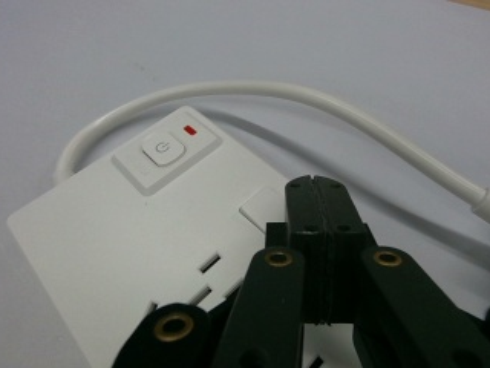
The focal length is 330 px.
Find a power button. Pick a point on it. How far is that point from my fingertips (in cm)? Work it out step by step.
Where the fingertips would meet: at (309, 203), depth ~ 11.2 cm
Power button: at (163, 147), depth ~ 13.4 cm
Ahead = object depth - fingertip depth = 13.4 - 11.2 = 2.2 cm
Right of the fingertips ~ -5.7 cm
Down from the fingertips ~ -2.1 cm
Total distance = sqrt(ahead**2 + right**2 + down**2) = sqrt(2.2**2 + (-5.7)**2 + (-2.1)**2) = 6.5 cm
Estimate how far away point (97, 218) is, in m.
0.12
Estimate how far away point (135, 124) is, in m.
0.18
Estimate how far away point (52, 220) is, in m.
0.12
